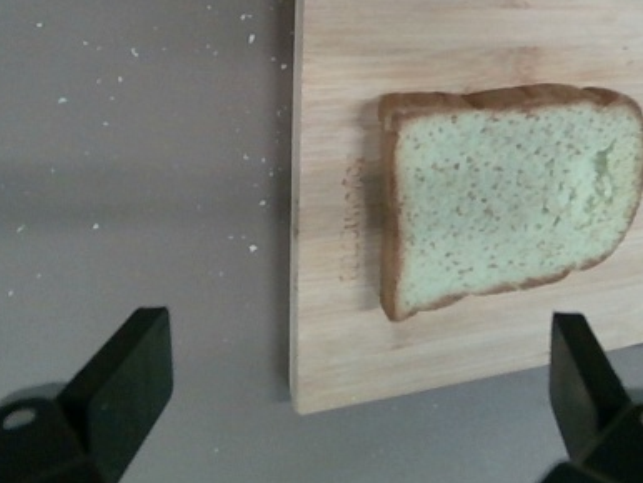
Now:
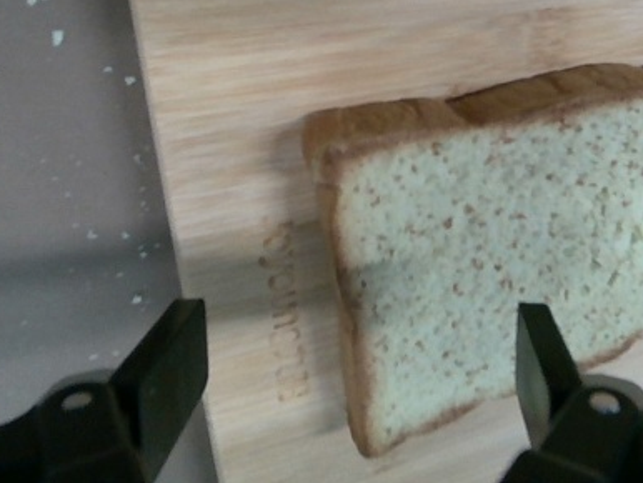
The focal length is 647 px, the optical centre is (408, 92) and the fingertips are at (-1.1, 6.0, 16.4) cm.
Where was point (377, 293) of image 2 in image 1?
[411, 205]
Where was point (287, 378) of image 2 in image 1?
[346, 265]
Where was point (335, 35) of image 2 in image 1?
[402, 51]
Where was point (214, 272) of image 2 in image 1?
[315, 184]
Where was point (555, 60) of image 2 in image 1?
[527, 79]
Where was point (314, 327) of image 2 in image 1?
[367, 232]
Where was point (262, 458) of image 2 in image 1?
[324, 320]
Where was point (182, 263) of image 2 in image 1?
[299, 177]
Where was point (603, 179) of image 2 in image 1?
[551, 152]
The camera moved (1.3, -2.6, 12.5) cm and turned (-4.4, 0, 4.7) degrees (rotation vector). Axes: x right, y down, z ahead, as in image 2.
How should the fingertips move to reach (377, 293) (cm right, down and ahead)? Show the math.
Same point in image 1: (411, 205)
Lens distortion: small
With the camera's turn undone = (411, 205) rotated by (4.4, 0, -4.7) degrees = (418, 154)
Disparity in y = 154 − 293 = -139 px
Pixels from centre = 154 − 92 = 62 px
Depth = (focal length × move down − pixels from centre × move ahead) / disparity = (647 × (-2.6) − 62 × 12.5) / (-139) = (-1682.2 − 775) / (-139) = -2457.2 / (-139) = 17.7 cm
Right of the camera = (x − centre x) × depth / focal length = (377 − 408) × 17.7 / 647 = -0.8 cm
Down from the camera = (y − centre y) × depth / focal length = (293 − 92) × 17.7 / 647 = 5.5 cm
Offset = (right, down, depth) − fingertips = (-0.8, 5.5, 17.7) − (-1.1, 6.0, 16.4) = (0.3, -0.5, 1.3) cm
If I closed now, would that point be between the fingertips? maybe
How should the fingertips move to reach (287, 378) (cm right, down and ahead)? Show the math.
Same point in image 1: (346, 265)
Lens distortion: small
With the camera's turn undone = (346, 265) rotated by (4.4, 0, -4.7) degrees = (359, 217)
Disparity in y = 217 − 378 = -161 px
Pixels from centre = 217 − 92 = 125 px
Depth = (focal length × move down − pixels from centre × move ahead) / disparity = (647 × (-2.6) − 125 × 12.5) / (-161) = (-1682.2 − 1562.5) / (-161) = -3244.7 / (-161) = 20.2 cm
Right of the camera = (x − centre x) × depth / focal length = (287 − 408) × 20.2 / 647 = -3.8 cm
Down from the camera = (y − centre y) × depth / focal length = (378 − 92) × 20.2 / 647 = 8.9 cm
Offset = (right, down, depth) − fingertips = (-3.8, 8.9, 20.2) − (-1.1, 6.0, 16.4) = (-2.7, 2.9, 3.8) cm
If I closed now, would that point be between the fingertips? no
